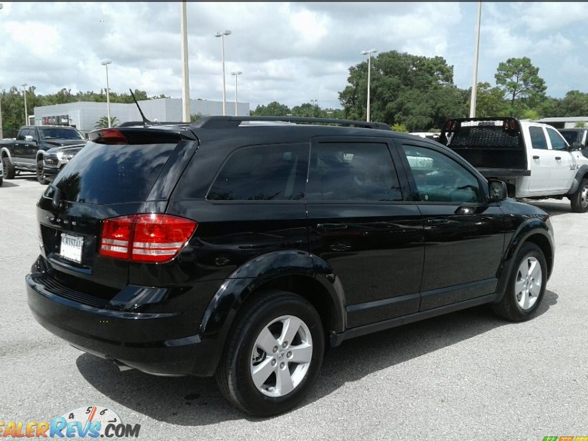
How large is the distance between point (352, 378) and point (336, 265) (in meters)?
0.92

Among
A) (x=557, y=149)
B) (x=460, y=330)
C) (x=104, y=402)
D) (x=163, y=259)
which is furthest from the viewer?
(x=557, y=149)

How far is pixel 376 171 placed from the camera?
13.5ft

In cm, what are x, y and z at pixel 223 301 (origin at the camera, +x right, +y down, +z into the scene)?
(-39, 45, 310)

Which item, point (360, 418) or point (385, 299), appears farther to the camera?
point (385, 299)

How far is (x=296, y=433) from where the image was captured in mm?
3227

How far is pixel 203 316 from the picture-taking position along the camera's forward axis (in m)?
3.08

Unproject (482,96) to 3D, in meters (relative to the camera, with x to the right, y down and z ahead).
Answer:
(25.19, -16.61, 75.54)

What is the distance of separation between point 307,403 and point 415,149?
2128mm

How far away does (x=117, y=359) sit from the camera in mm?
3113

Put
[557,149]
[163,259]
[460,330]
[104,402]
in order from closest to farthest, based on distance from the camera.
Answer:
[163,259] < [104,402] < [460,330] < [557,149]

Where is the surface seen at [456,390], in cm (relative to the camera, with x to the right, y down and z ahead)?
(111, 116, 381)

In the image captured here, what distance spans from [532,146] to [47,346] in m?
10.3

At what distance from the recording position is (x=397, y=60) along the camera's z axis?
8005 cm

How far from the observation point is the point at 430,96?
74.6m

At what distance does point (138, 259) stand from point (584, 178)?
13.4 meters

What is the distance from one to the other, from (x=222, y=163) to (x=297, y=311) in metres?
1.00

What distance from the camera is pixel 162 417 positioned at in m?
3.39

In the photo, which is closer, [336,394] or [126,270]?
[126,270]

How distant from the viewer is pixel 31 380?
151 inches

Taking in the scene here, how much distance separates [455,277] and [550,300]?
2179mm

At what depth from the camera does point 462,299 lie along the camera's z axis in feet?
15.4
